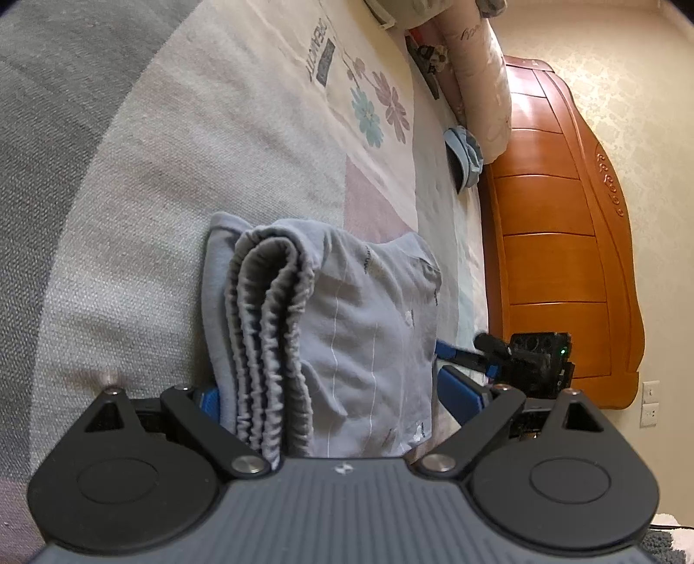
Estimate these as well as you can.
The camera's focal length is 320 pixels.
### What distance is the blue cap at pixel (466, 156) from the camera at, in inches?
about 27.7 in

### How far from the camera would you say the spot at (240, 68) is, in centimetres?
about 14.5 cm

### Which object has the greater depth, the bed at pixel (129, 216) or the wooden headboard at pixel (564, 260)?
the wooden headboard

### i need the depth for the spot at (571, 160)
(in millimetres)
about 1034 mm

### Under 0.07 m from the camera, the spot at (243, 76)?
no

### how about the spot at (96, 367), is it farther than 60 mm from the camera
yes

